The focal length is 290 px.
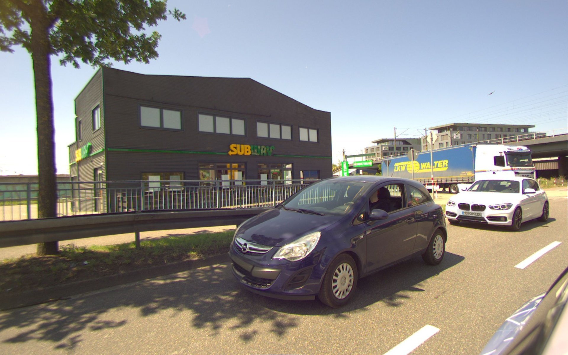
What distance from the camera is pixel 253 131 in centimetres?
2035

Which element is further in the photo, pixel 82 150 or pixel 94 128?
pixel 82 150

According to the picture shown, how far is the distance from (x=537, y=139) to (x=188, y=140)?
52249 millimetres

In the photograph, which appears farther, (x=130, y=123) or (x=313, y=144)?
(x=313, y=144)

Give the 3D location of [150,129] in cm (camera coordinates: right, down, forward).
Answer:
(-689, -230, 1561)

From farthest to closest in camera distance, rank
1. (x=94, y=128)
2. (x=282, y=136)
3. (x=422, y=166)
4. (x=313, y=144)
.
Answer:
(x=422, y=166) > (x=313, y=144) > (x=282, y=136) > (x=94, y=128)

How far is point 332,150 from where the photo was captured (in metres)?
26.2

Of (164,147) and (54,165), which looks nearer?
(54,165)

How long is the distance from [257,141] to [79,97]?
37.3 feet

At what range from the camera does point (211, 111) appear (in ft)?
59.6

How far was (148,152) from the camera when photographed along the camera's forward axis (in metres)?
15.5

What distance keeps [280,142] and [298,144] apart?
1.88 m

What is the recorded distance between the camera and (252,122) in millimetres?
20328

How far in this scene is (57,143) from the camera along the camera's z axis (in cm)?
447

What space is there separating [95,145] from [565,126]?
55857mm

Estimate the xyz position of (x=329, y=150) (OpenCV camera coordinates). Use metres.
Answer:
(4.34, -2.03, 25.99)

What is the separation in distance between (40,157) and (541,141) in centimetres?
5895

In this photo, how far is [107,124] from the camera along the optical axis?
46.9 ft

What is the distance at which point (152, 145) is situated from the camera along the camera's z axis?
1572cm

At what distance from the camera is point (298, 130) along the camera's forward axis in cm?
2337

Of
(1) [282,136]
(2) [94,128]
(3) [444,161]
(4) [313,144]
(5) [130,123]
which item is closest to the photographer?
(5) [130,123]

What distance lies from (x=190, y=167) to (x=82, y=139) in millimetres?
7261

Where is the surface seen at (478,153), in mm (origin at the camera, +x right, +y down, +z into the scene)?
(16054, -1607, 23783)
